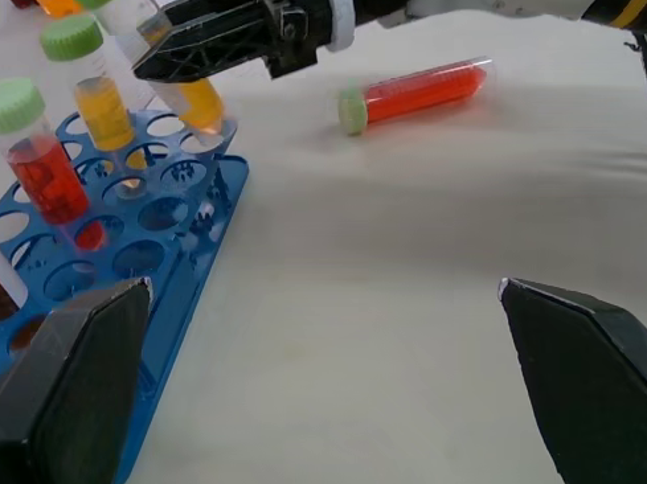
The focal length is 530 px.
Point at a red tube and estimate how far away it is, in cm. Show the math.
Position in the image: (417, 90)
Edge pixels: (339, 115), (484, 78)
Size in the image = sqrt((484 - 339)^2 + (115 - 78)^2) = 150 px
Real size: about 11.2 cm
Distance from the camera = focal length * real size / size in the image = 530 * 11.2 / 150 = 39.6 cm
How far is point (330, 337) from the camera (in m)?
0.279
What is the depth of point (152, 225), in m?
0.298
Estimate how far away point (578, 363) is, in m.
0.078
